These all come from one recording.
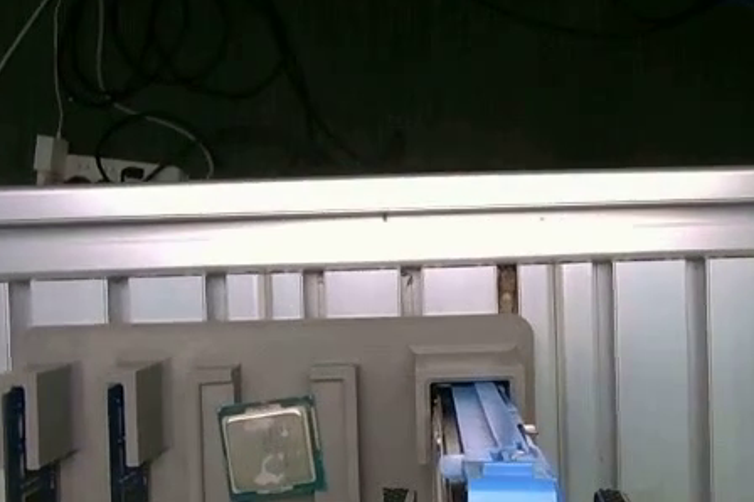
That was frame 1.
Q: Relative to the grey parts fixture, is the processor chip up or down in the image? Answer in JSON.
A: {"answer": "down"}
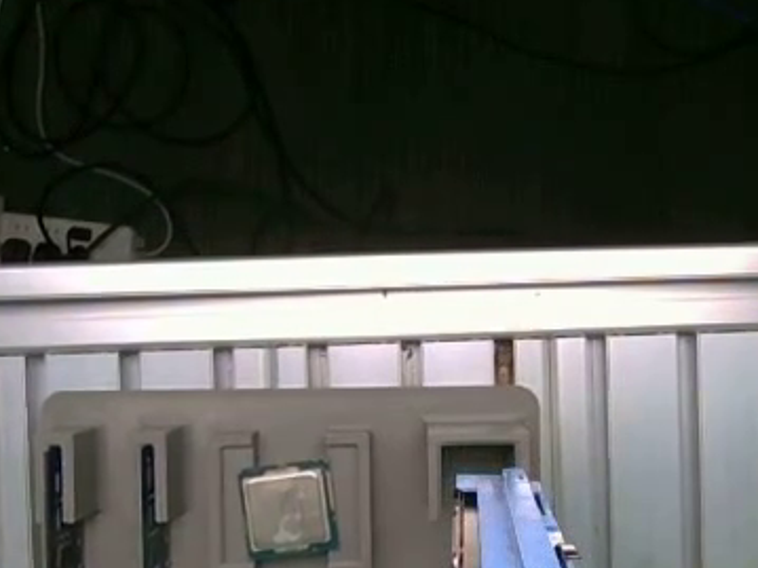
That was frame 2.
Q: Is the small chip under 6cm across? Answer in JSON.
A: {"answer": true}
